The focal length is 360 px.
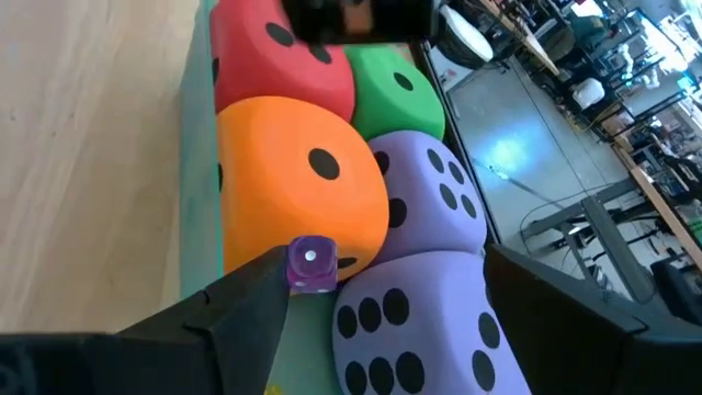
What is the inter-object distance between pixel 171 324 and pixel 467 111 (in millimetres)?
2963

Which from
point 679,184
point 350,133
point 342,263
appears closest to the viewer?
point 342,263

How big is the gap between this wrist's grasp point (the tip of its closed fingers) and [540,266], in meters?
0.041

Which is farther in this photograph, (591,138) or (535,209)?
(591,138)

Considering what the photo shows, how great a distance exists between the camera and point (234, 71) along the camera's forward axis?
17.7 centimetres

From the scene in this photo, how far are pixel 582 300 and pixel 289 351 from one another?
0.157 meters

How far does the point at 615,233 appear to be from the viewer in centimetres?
202.0

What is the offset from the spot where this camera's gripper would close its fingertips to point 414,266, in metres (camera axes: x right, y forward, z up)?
(0.019, 0.069, -0.013)

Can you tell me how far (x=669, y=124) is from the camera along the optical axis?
12.418 ft

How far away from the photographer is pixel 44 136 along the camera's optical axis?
17.3cm

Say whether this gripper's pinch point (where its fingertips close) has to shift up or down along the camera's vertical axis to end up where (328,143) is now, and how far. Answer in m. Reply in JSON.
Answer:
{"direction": "up", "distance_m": 0.047}

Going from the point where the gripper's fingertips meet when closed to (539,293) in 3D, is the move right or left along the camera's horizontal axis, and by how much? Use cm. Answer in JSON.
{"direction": "right", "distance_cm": 3.1}

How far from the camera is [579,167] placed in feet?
11.756

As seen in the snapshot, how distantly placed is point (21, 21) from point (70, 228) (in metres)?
0.126

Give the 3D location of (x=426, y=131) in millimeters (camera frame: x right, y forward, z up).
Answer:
(50, 251, 49)

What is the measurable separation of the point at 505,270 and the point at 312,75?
149mm

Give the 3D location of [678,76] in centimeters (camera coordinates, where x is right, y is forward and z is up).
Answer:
(340.8, 375.7, 131.4)

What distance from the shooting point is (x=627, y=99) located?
3981mm

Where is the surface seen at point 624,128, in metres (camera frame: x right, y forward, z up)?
(3.045, 4.016, 0.815)

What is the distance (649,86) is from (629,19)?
74.7 centimetres

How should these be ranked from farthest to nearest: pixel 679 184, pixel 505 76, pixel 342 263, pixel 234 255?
pixel 505 76
pixel 679 184
pixel 342 263
pixel 234 255

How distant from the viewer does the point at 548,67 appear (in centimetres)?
222.7

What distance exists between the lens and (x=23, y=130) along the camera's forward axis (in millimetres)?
169

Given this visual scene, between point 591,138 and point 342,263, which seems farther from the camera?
point 591,138

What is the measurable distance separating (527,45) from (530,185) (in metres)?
1.110

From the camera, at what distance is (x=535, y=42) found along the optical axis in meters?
2.162

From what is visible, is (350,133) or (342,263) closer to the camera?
(342,263)
